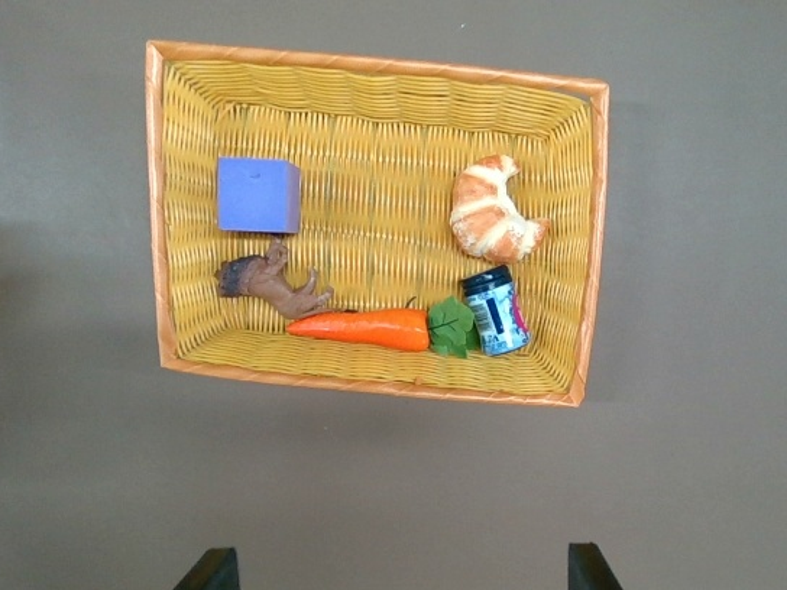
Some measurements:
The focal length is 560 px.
What's the range from the camera to the carrot (centimetres)? -> 53.4cm.
What's the range from the camera to the small brown toy at (252, 275) (centimetres)? -> 53.1cm.
What's the range from the camera to the small can (centimetres)? -> 51.8cm.
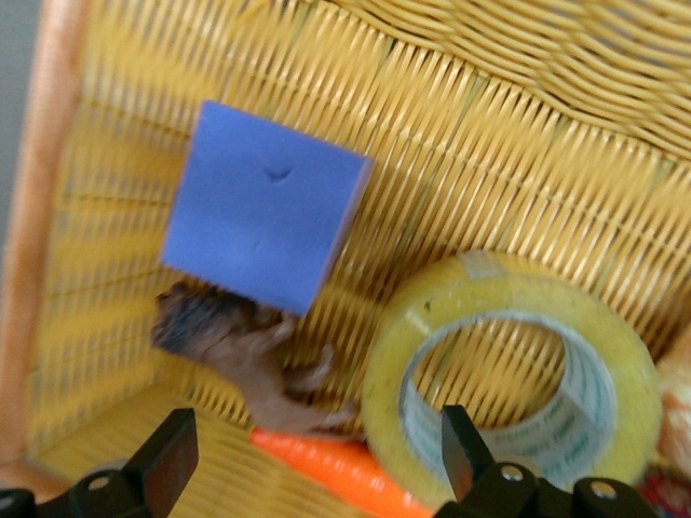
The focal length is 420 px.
What's the range from the camera to the brown toy animal at (209, 326) (centimetres)? -> 19.4cm.
What's the range from the camera to the tape (centimetres)? -> 16.7cm.
What's the range from the camera to the carrot (centimetres)? -> 20.7cm.
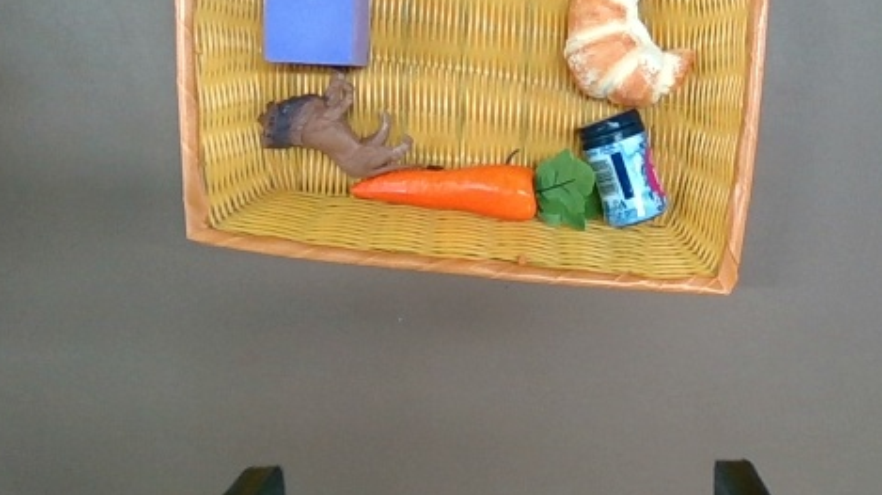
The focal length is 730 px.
What's the range from the camera to the carrot (centimetres)? -> 53.5cm.
What's the range from the camera to the small can (centimetres)? -> 51.8cm.
What's the range from the camera to the small brown toy at (307, 121) (centimetres)? -> 53.2cm.
